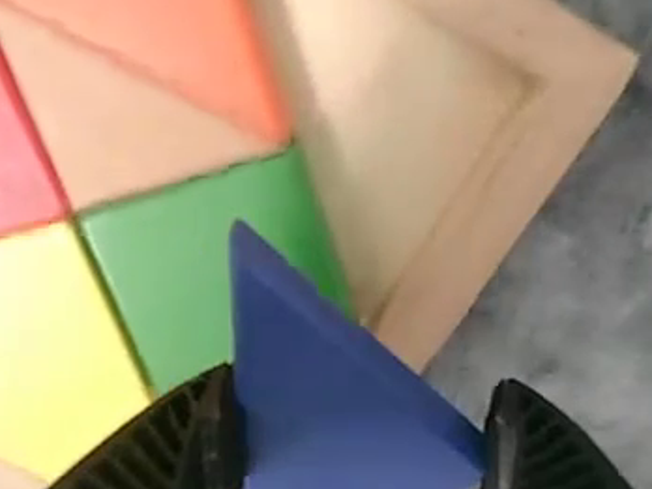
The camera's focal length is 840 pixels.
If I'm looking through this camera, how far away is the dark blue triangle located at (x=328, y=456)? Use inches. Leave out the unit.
4.8

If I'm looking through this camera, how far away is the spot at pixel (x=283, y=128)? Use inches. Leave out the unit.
4.9

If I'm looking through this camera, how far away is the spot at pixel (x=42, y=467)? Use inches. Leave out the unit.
6.0

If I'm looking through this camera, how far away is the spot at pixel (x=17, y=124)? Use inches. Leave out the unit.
4.9

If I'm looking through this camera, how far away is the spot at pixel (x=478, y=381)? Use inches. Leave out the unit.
5.9

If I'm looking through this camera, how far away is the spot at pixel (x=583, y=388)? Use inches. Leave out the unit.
5.9

